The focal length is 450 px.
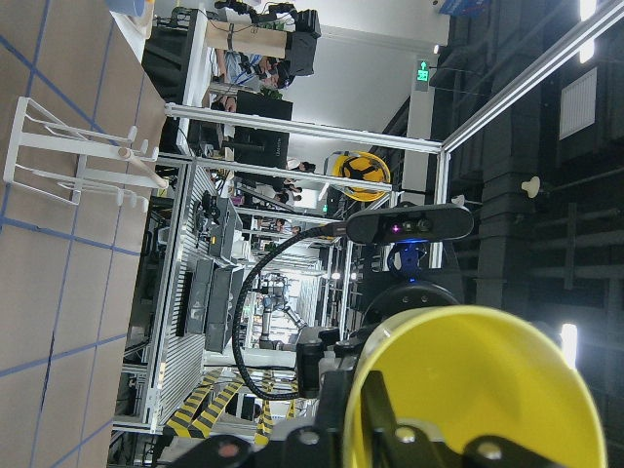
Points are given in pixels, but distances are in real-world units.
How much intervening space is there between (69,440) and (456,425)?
43.36 inches

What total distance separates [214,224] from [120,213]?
132.2 cm

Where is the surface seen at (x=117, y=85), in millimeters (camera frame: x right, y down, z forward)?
(-453, -346, 1038)

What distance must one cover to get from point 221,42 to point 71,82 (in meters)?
1.634

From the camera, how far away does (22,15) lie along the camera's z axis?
658 millimetres

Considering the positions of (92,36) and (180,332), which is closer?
(92,36)

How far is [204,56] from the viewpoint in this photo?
2.268m

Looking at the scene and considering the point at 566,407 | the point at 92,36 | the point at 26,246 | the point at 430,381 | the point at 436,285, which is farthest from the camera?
the point at 92,36

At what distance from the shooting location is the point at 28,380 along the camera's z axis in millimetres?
813

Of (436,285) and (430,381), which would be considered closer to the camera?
(430,381)

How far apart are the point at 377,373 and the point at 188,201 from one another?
77.91 inches

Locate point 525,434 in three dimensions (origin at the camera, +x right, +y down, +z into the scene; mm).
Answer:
(80, 76, 171)

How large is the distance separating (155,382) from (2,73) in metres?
1.558

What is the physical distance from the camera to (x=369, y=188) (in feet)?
6.841

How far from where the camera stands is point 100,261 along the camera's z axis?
1080 millimetres

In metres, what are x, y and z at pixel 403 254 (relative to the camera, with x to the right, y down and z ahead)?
(0.063, 0.014, 0.323)

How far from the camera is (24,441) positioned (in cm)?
82.4

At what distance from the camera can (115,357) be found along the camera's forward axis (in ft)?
4.185

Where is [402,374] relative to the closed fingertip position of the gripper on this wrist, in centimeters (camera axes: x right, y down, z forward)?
(2.7, 0.6, 4.6)

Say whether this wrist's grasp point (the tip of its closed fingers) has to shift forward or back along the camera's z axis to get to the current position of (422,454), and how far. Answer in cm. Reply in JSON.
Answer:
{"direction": "back", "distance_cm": 5.5}

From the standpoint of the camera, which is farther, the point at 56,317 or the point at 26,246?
the point at 56,317

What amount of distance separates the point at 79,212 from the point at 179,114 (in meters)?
0.597

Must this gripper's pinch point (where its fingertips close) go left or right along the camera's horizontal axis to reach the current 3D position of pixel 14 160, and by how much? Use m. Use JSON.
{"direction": "left", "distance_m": 0.461}

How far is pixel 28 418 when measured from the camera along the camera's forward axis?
0.826 m

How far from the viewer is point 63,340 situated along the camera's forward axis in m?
0.932

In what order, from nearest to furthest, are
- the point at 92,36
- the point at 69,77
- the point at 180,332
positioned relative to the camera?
1. the point at 69,77
2. the point at 92,36
3. the point at 180,332

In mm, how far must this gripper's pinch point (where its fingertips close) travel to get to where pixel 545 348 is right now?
71
